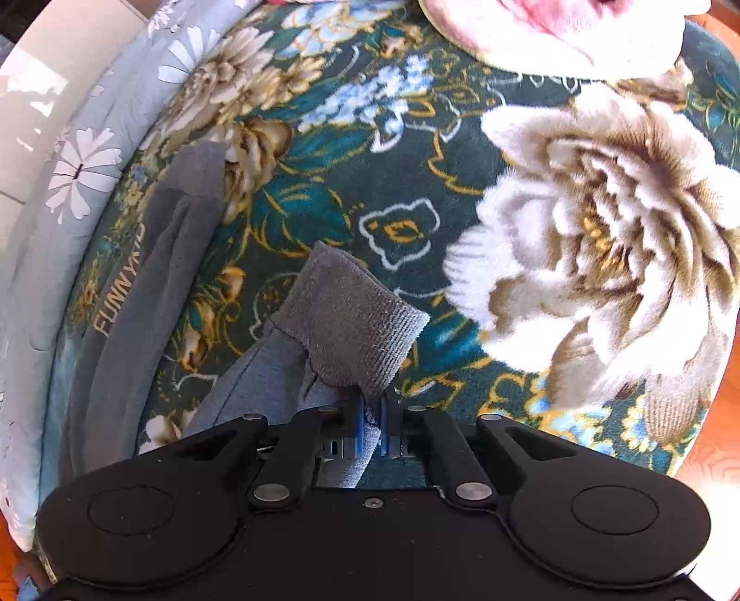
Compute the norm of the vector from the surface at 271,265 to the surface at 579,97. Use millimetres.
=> Around 268 millimetres.
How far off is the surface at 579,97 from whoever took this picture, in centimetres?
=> That's 18.9 centimetres.
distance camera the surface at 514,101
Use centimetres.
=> It's about 20.5 centimetres away.
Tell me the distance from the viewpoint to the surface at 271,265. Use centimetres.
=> About 24.9 centimetres from the camera.
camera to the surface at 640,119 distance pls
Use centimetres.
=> Approximately 17.1 centimetres.
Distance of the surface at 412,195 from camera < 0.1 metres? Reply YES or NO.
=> NO
